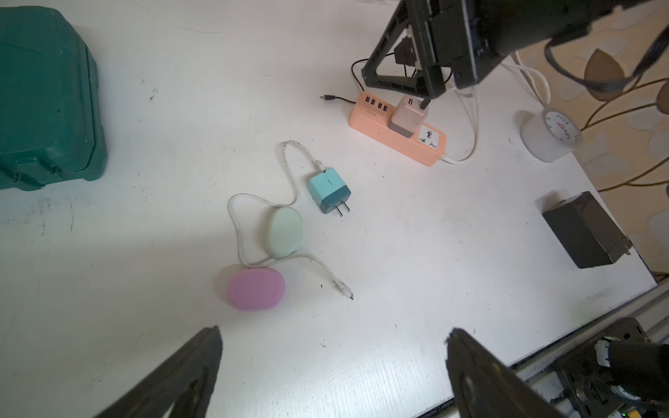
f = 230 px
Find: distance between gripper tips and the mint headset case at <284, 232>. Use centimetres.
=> ~18.2 cm
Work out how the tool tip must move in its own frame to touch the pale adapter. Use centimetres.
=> 10.5 cm to the right; 4.9 cm up; 28.0 cm forward
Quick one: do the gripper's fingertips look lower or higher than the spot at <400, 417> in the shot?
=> higher
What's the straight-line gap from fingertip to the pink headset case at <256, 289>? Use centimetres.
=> ~16.6 cm
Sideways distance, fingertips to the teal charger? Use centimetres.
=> 0.4 cm to the left
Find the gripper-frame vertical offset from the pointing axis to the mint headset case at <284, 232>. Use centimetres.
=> 5.6 cm down
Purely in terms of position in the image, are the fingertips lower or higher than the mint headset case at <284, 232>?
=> lower
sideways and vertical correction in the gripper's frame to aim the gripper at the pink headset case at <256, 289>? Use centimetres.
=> 7.8 cm to the left; 8.9 cm down
